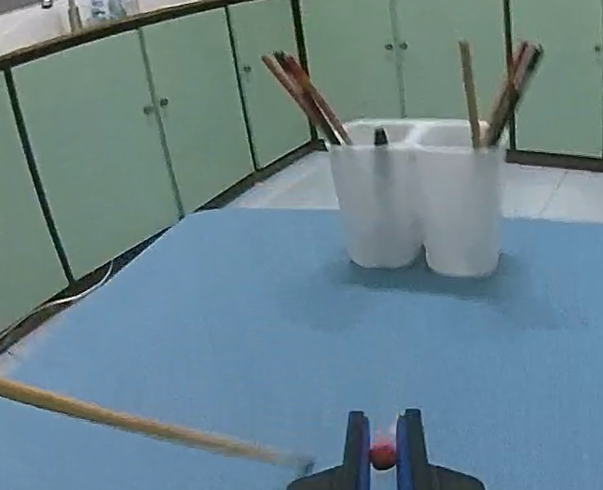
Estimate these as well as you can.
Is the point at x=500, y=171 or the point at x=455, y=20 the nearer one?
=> the point at x=500, y=171
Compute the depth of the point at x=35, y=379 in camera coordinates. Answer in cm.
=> 47 cm
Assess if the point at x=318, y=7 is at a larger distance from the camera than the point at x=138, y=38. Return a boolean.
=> true
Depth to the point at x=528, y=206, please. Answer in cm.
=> 178 cm
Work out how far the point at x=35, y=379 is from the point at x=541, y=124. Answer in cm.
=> 200 cm
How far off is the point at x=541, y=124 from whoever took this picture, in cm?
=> 201 cm
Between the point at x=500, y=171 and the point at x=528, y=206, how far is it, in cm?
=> 145 cm
